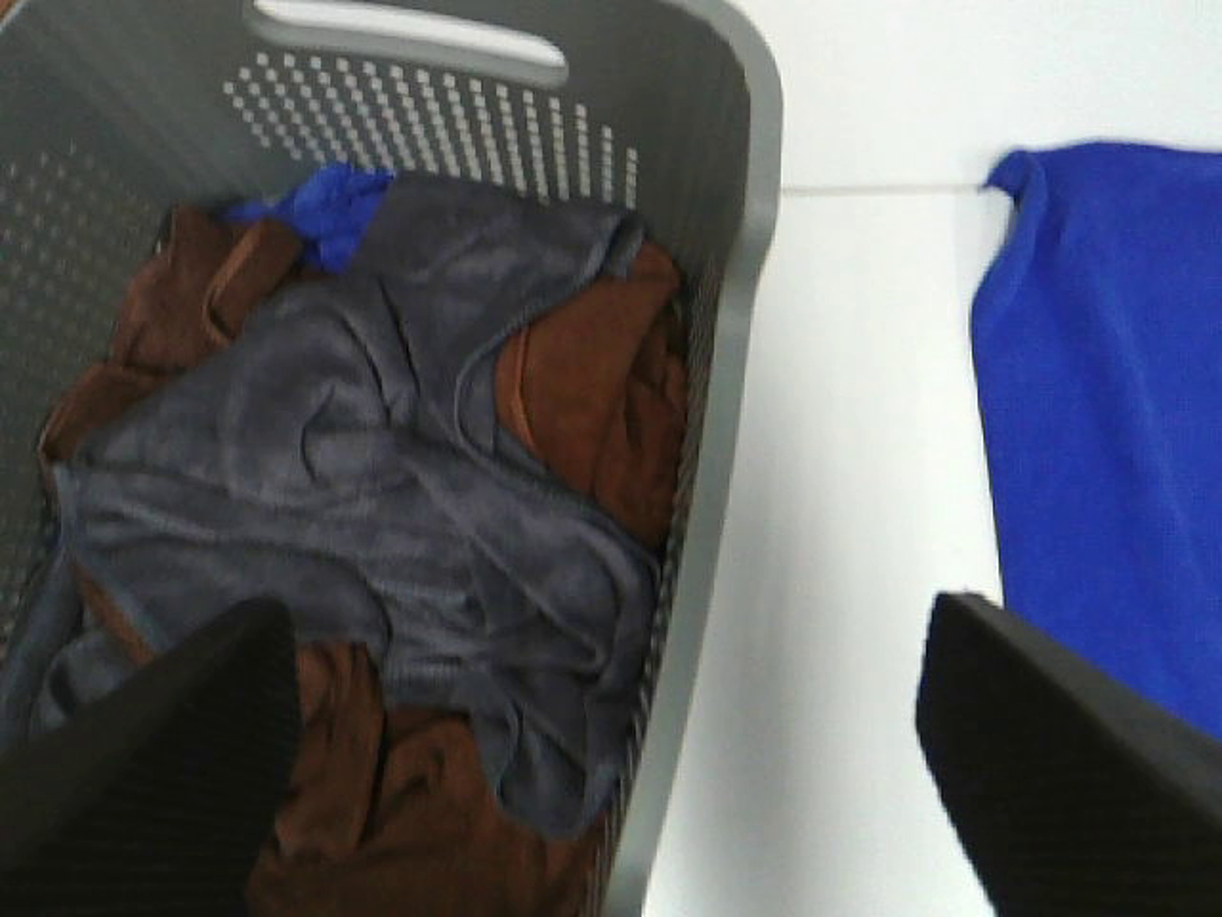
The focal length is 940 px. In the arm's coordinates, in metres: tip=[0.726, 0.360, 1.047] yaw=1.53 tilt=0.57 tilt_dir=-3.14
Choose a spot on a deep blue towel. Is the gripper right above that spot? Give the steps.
Deep blue towel: pixel (1096, 319)
Going straight down, the gripper lands at: (607, 628)
Gap right in the image ≈ 0.233 m
Gap up in the image ≈ 0.149 m
Image right, in the arm's axes = (cos(yaw), sin(yaw)) = (cos(1.53), sin(1.53)) = (0.041, 0.999)
Image up, in the arm's axes = (-sin(yaw), cos(yaw)) = (-0.999, 0.041)
Move = gap right * image right + gap up * image up = 0.233 * (0.041, 0.999) + 0.149 * (-0.999, 0.041) = (-0.139, 0.239) m
New position = tip + move = (0.726, 0.360) + (-0.139, 0.239) = (0.587, 0.599) m
Distance to move = sqrt((-0.139)^2 + 0.239^2) = 0.276 m
Lined up (within 0.02 m)? 0.276 >= 0.02, so no
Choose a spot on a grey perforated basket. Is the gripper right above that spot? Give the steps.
Grey perforated basket: pixel (142, 106)
Going straight down, the gripper lands at: (607, 628)
Gap right in the image ≈ -0.182 m
Gap up in the image ≈ 0.196 m
Image right, in the arm's axes = (cos(yaw), sin(yaw)) = (cos(1.53), sin(1.53)) = (0.041, 0.999)
Image up, in the arm's axes = (-sin(yaw), cos(yaw)) = (-0.999, 0.041)
Move = gap right * image right + gap up * image up = -0.182 * (0.041, 0.999) + 0.196 * (-0.999, 0.041) = (-0.203, -0.174) m
New position = tip + move = (0.726, 0.360) + (-0.203, -0.174) = (0.523, 0.186) m
Distance to move = sqrt((-0.203)^2 + (-0.174)^2) = 0.267 m
Lined up (within 0.02 m)? 0.267 >= 0.02, so no
